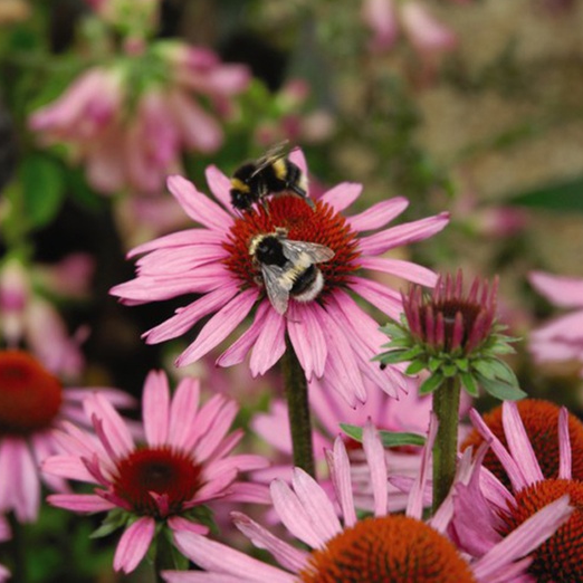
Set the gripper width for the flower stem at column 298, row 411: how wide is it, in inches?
0.2 inches
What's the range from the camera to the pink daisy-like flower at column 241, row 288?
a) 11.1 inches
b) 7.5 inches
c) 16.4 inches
c) 16.4 inches
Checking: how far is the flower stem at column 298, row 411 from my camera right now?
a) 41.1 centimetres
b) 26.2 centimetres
a) 41.1 centimetres
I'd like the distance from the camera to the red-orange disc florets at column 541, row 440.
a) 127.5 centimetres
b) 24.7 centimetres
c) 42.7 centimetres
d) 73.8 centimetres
c) 42.7 centimetres
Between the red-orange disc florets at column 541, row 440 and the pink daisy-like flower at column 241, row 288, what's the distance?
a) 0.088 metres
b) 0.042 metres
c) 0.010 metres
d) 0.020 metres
a) 0.088 metres
